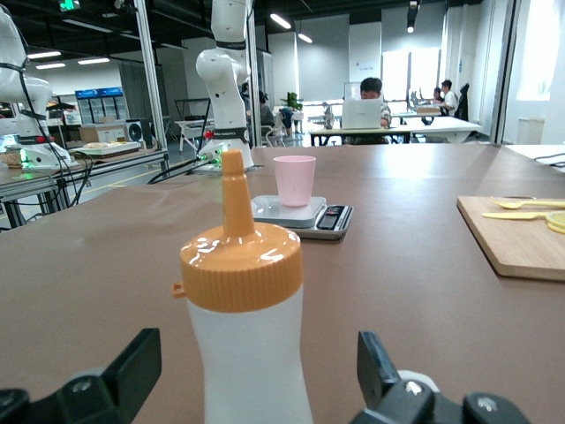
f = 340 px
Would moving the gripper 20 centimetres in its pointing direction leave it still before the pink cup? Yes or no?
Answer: yes
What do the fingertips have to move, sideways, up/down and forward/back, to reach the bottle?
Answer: left by 0.6 centimetres / up by 3.7 centimetres / back by 3.5 centimetres
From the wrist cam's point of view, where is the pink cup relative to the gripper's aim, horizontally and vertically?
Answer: right by 3.0 centimetres / up by 8.5 centimetres
